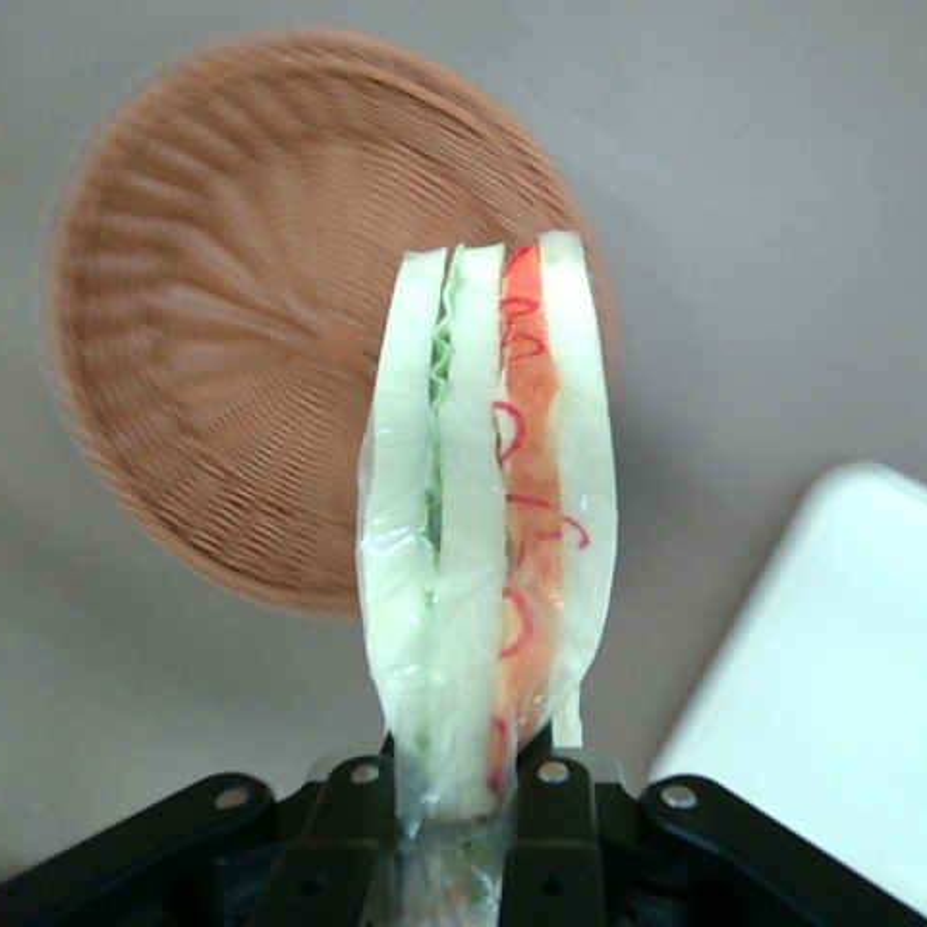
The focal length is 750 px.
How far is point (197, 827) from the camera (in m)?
0.102
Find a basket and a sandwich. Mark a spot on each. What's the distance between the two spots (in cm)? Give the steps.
Basket: pixel (226, 329), depth: about 42.2 cm
Sandwich: pixel (489, 543), depth: about 14.4 cm
Difference in the image plane: about 19.2 cm
Depth difference = 42.2 - 14.4 = 27.8 cm
Straight-line distance = sqrt(difference in the image plane^2 + depth difference^2) = sqrt(19.2^2 + 27.8^2) = 33.8 cm
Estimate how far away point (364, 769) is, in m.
0.117
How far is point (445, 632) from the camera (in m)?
0.138
